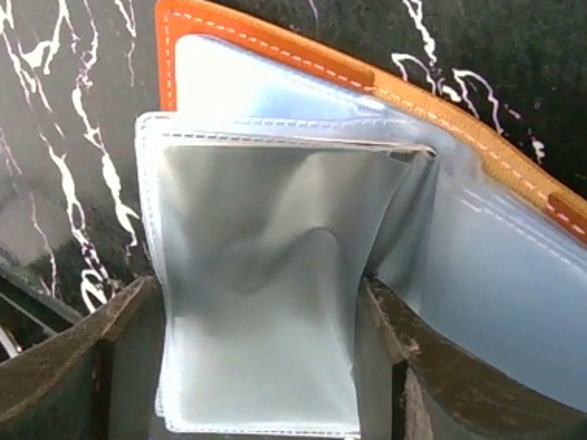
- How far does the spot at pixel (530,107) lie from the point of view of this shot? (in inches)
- approx. 4.5 inches
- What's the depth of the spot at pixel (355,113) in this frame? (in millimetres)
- approx. 133 millimetres
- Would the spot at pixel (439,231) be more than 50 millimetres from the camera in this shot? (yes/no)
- yes
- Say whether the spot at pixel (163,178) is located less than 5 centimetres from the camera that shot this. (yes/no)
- no
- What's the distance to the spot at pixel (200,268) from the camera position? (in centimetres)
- approx. 14.5 centimetres
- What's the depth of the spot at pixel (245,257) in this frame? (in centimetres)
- approx. 14.1 centimetres
